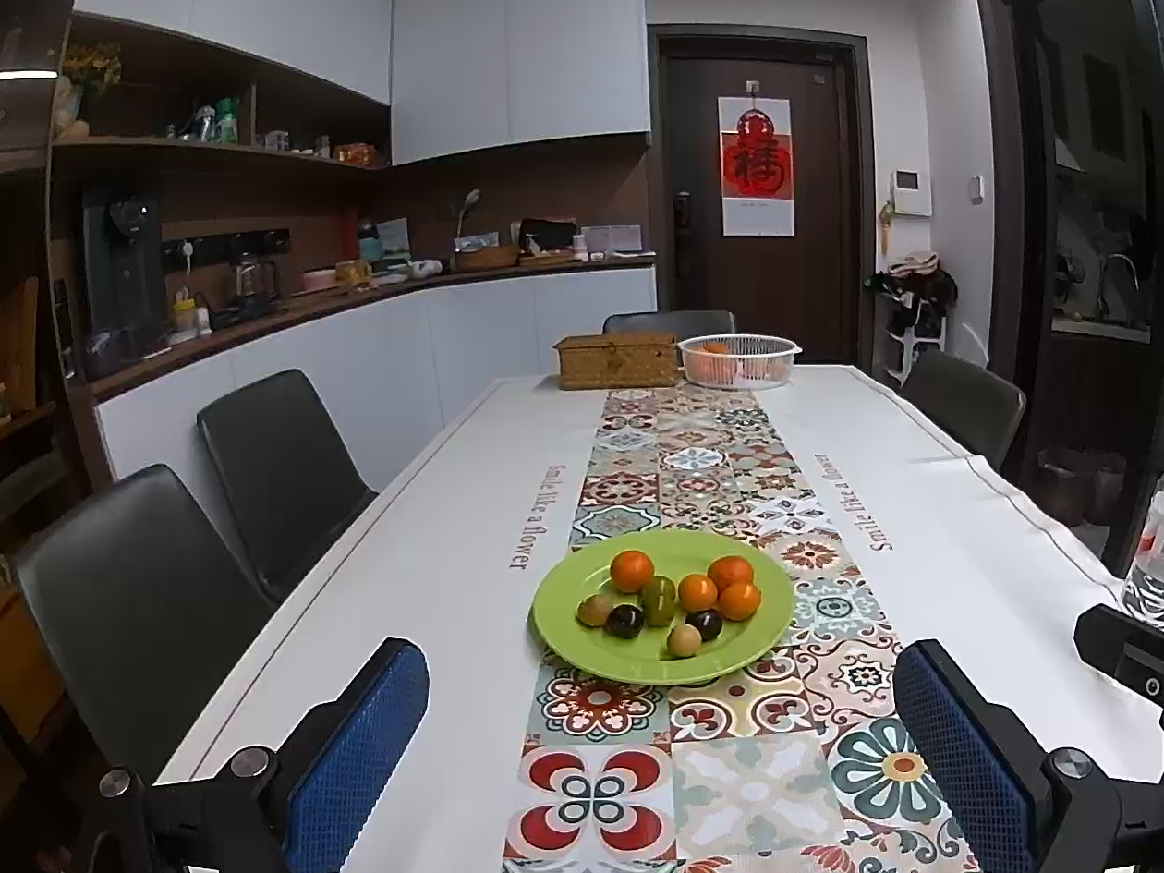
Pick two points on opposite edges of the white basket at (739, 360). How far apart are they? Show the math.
Actual size: about 23.2 cm
Edges: (683, 362), (794, 362)
Size in pixels = 794 - 683 = 111 px
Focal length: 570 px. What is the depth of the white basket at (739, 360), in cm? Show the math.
Distance = focal length * actual size / size in pixels = 570 * 23.2 / 111 = 119.1 cm
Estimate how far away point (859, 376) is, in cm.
122.1
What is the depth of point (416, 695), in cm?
10.6
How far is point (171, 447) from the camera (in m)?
0.73
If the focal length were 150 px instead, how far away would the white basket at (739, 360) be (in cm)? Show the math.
Distance = focal length * actual size / size in pixels = 150 * 23.2 / 111 = 31.4 cm
